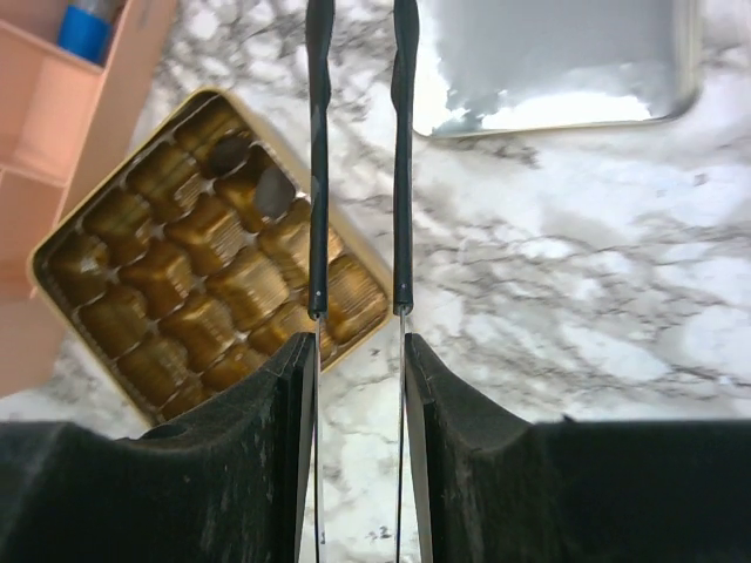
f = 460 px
What lateral correction lines the TCP up with the silver metal tray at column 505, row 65? I need it in cm.
=> right 9.1cm
How far should the end effector advance along its axis to be level with the peach organizer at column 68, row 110? I need it in cm.
=> 21.9cm
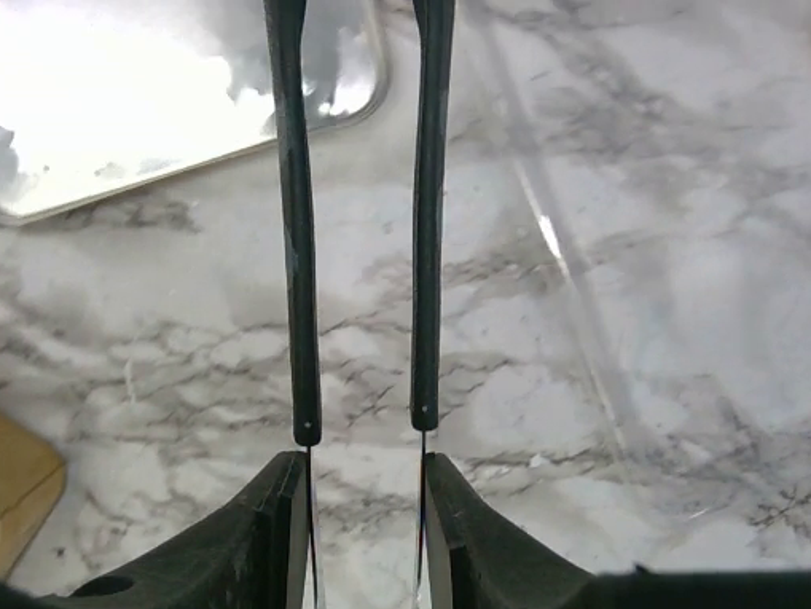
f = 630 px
What lateral correction lines the TCP up with the silver metal tray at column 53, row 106? I need it in cm.
=> left 13.0cm
How far should the end effector advance along its axis to be level with the silver metal tray? I need it in cm.
=> 16.7cm
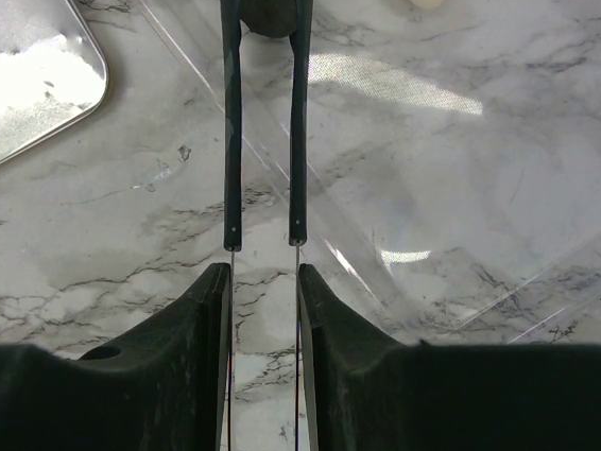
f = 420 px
What lateral correction lines the TCP up with the silver metal tray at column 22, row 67? I need it in cm.
=> left 11.7cm
How far should the end effector advance along its axis to be level with the silver metal tray? I need it in cm.
=> 10.1cm
